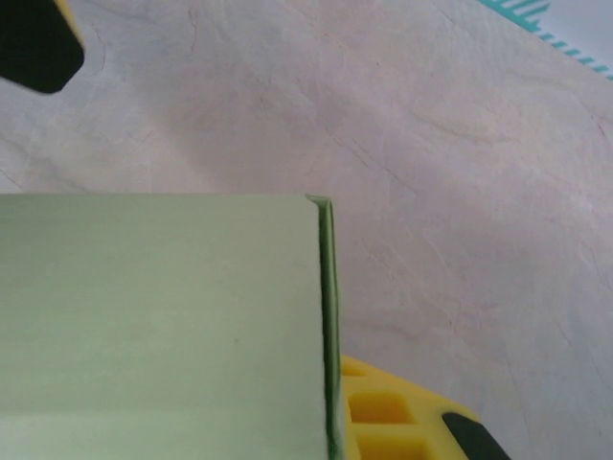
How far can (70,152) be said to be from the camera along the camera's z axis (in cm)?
18.9

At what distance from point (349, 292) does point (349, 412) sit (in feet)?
0.319

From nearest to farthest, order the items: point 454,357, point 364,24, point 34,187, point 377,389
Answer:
point 377,389 < point 454,357 < point 34,187 < point 364,24

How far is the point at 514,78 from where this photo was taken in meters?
0.257

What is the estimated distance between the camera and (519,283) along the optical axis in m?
0.174

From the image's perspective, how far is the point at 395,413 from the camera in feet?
0.229

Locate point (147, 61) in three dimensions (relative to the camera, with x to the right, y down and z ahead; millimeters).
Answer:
(-95, -105, 231)

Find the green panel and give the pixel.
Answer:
(163, 326)

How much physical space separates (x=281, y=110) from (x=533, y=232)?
15.1 centimetres

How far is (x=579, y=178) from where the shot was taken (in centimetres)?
21.2

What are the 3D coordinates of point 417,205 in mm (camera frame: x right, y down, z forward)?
(59, -13, 192)

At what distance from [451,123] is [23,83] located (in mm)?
211

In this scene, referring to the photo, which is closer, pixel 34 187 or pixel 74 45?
pixel 74 45

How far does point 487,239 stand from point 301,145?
0.352 ft

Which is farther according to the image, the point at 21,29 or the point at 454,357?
the point at 454,357

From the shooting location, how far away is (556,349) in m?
0.159

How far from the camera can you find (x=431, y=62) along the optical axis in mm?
257

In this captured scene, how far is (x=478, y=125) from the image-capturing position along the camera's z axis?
0.228 metres
